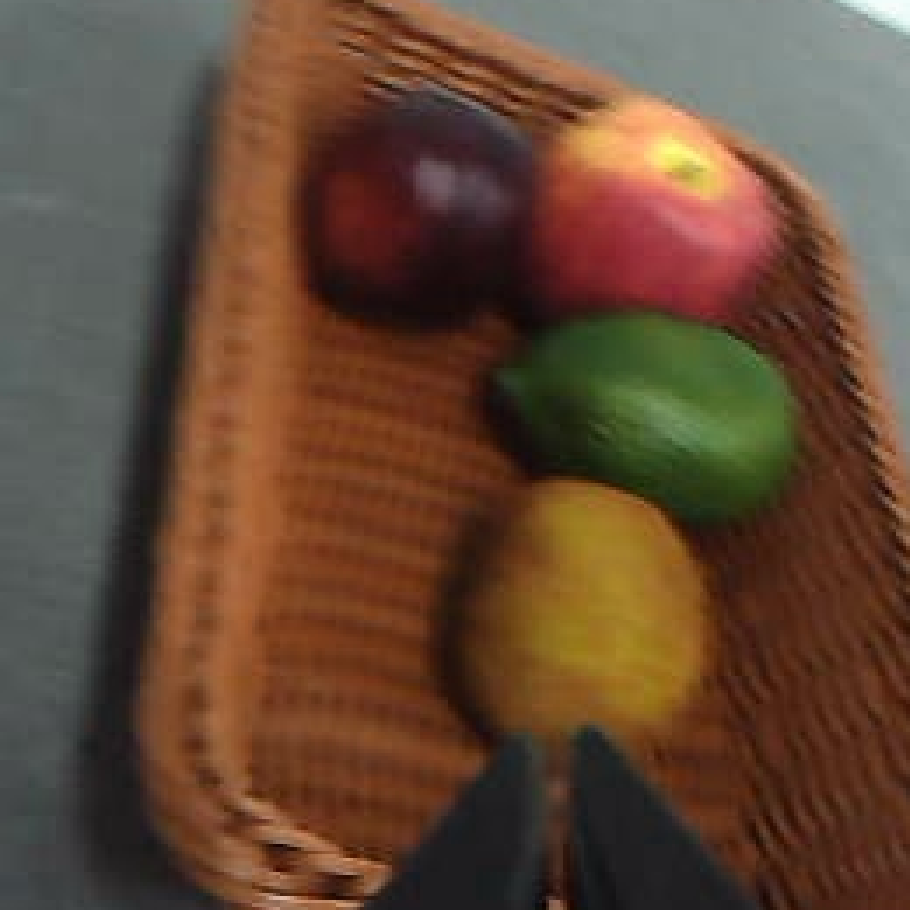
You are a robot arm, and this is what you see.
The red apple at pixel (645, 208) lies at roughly 427 mm from the camera.
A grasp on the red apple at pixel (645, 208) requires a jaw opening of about 71 mm.
